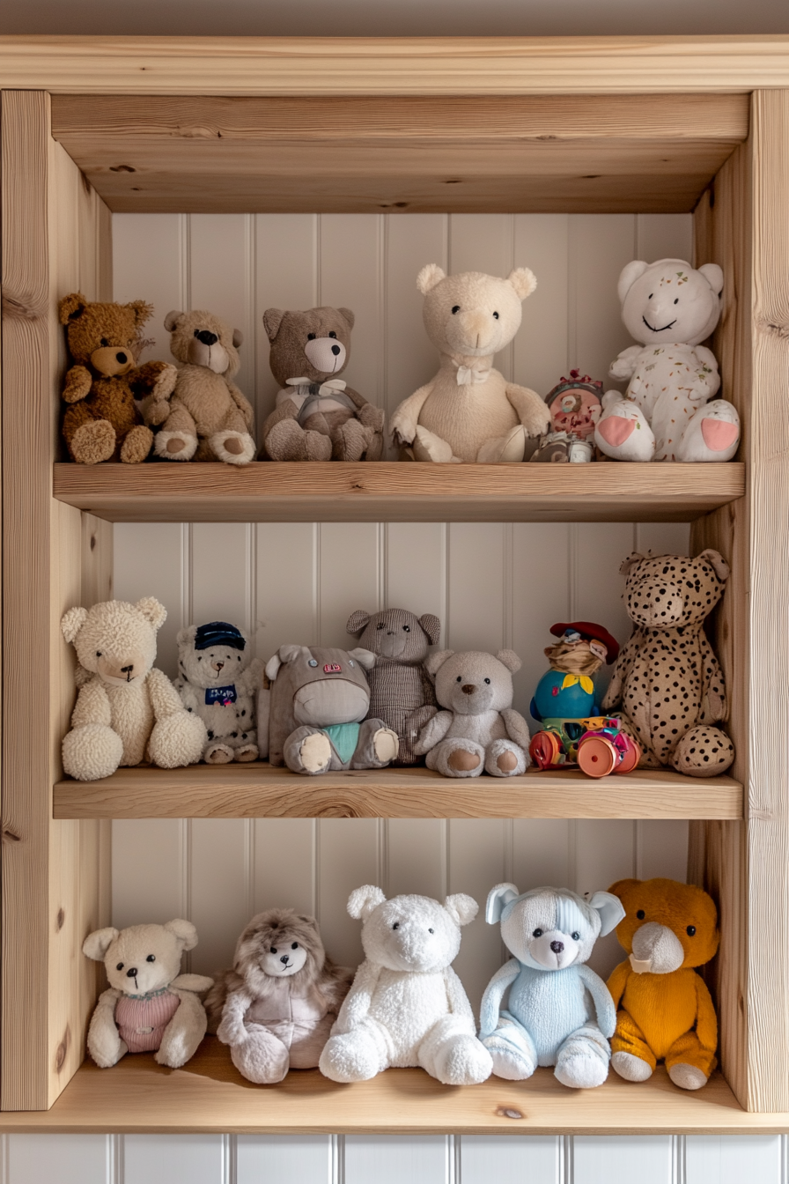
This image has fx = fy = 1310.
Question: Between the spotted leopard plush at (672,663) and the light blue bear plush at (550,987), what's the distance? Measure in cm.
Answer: Approximately 42cm

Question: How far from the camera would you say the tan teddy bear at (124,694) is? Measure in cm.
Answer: Approximately 158cm

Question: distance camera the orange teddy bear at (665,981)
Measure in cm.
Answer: Approximately 158cm

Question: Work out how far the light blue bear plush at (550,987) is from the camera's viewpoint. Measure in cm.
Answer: Approximately 158cm

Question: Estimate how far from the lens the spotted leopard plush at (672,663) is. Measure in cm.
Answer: Approximately 158cm

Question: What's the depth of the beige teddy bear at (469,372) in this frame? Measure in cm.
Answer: Approximately 159cm

